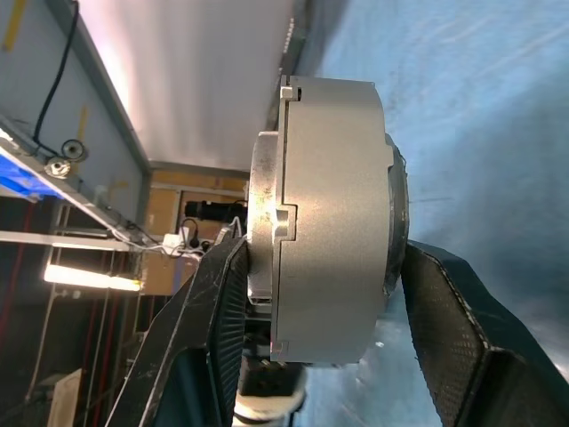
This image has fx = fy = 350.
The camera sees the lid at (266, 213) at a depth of 10 cm.
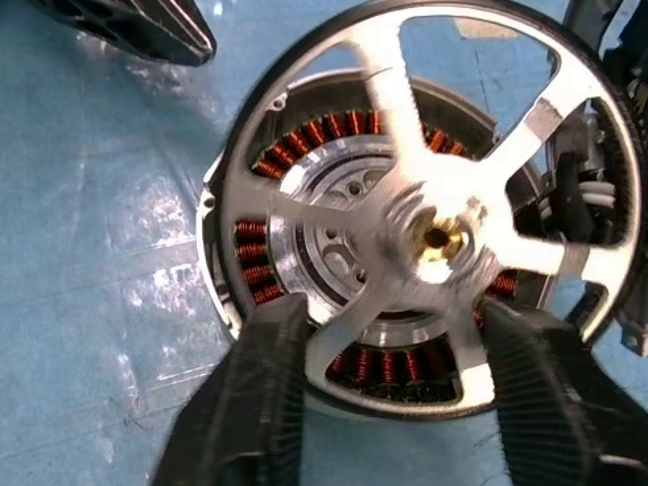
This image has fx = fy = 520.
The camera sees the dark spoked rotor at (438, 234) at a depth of 9 cm.
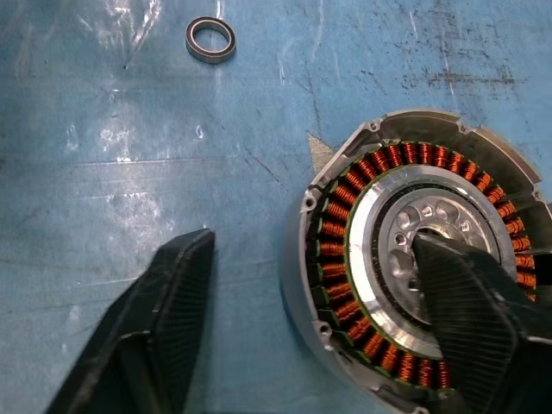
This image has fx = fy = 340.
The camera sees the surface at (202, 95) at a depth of 13 cm.
